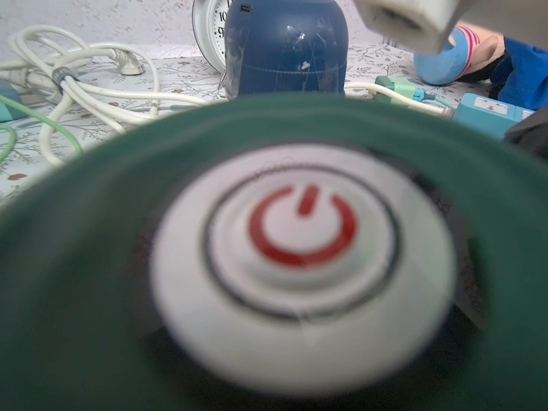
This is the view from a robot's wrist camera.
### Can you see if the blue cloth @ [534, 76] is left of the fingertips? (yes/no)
No.

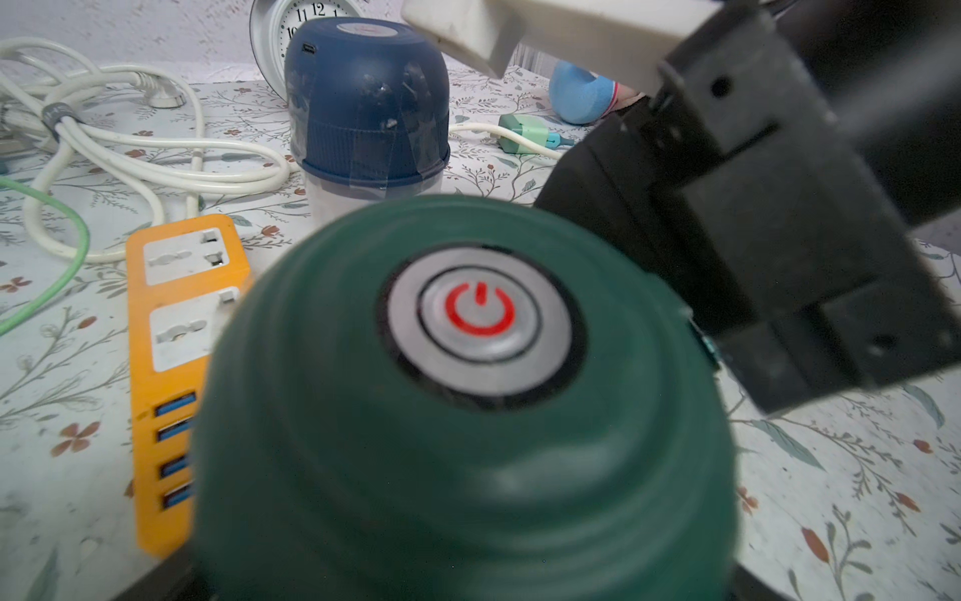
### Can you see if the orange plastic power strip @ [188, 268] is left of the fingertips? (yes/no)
Yes.

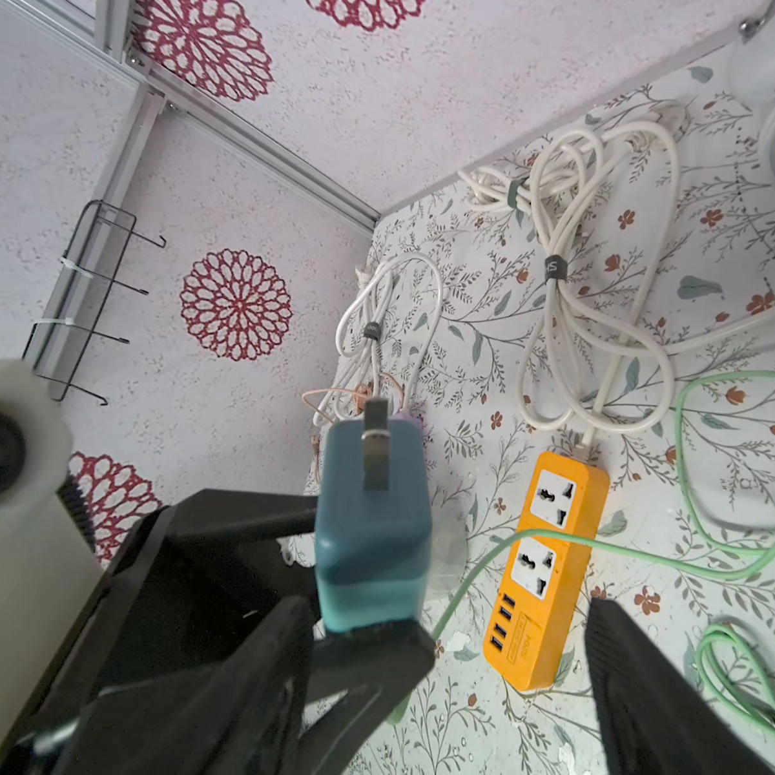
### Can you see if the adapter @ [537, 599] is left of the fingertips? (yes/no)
No.

